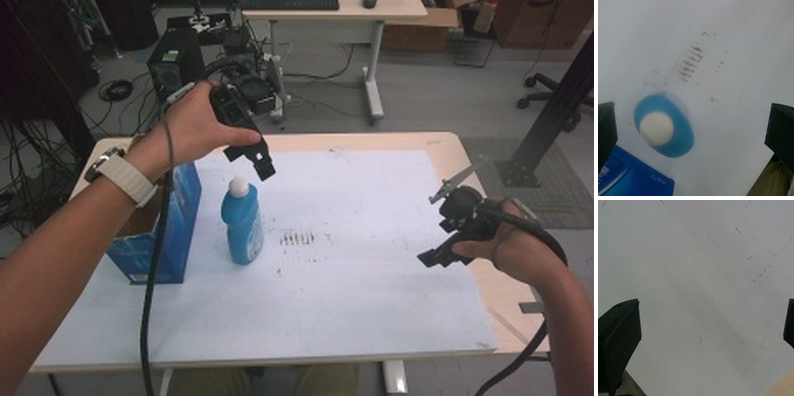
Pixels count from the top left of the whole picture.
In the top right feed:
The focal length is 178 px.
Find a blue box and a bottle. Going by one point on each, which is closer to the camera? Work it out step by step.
Blue box: at (622, 175), depth ≈ 29.0 cm
Bottle: at (665, 131), depth ≈ 17.0 cm
Compare the depths: 17.0 < 29.0
Closer to the camera: bottle
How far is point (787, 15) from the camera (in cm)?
34.0
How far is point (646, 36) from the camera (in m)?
0.36
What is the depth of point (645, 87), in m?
0.36
